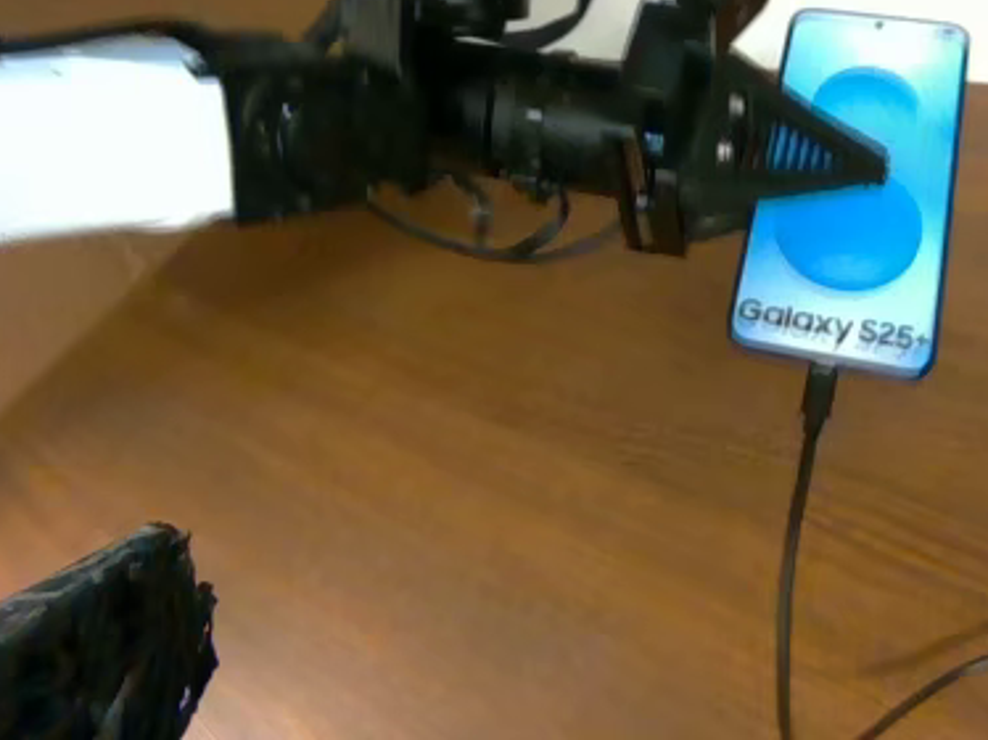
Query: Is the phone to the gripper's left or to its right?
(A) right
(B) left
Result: A
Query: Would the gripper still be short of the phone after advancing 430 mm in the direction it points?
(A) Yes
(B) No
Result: B
